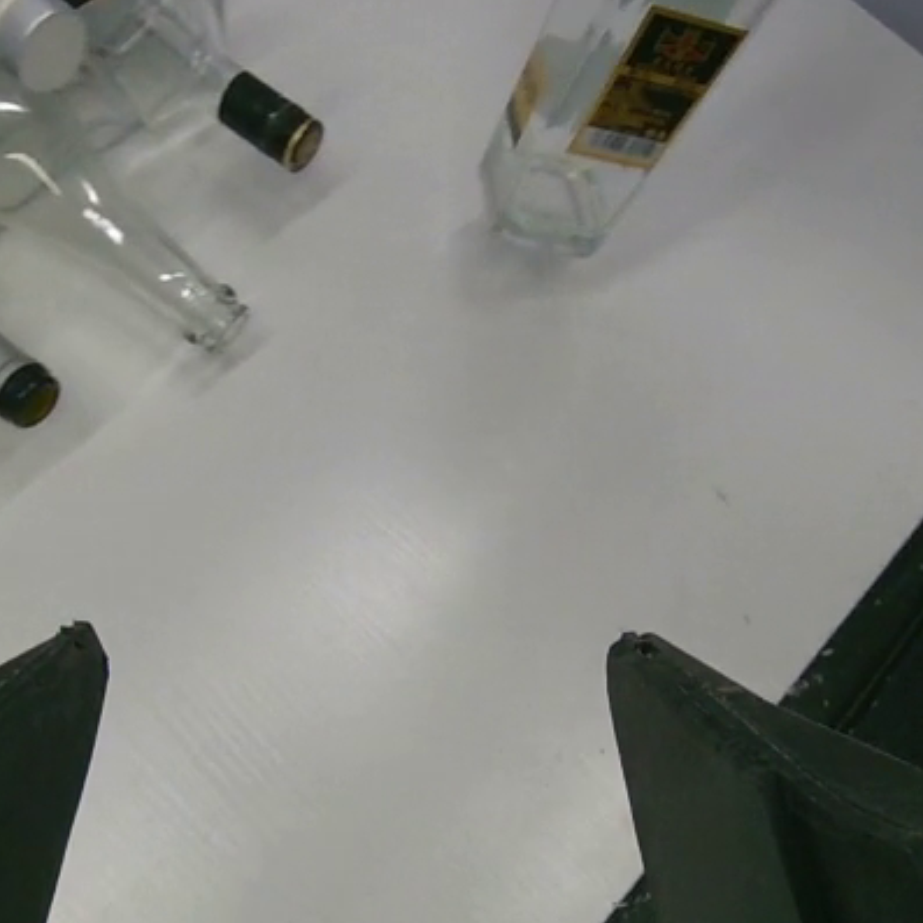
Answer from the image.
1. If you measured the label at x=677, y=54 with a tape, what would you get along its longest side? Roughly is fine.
3 inches
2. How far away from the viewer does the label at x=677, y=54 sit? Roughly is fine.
14 inches
